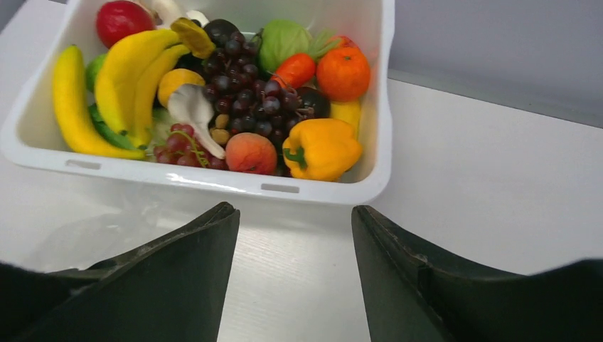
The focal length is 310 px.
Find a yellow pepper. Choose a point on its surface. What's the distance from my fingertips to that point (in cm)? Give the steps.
Where the fingertips would meet: pixel (293, 207), depth ~ 14.9 cm
Yellow pepper: pixel (321, 146), depth ~ 33.0 cm
Forward = object depth - fingertip depth = 33.0 - 14.9 = 18.1 cm
Right of the fingertips ~ 2.6 cm
Down from the fingertips ~ -4.3 cm
Distance = sqrt(forward**2 + right**2 + down**2) = sqrt(18.1**2 + 2.6**2 + (-4.3)**2) = 18.8 cm
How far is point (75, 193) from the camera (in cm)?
45.8
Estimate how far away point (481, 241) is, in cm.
42.1
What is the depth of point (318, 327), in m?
0.389
